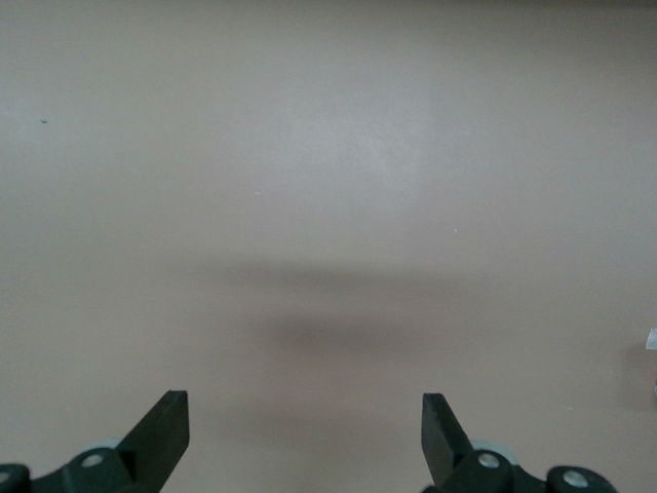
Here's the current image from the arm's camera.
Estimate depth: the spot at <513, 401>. 55.6 centimeters
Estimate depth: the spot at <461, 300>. 54.0 centimeters
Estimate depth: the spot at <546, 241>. 52.5 centimeters
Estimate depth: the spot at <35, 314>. 56.6 centimeters
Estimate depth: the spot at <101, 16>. 50.8 centimeters
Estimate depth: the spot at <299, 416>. 57.1 centimeters
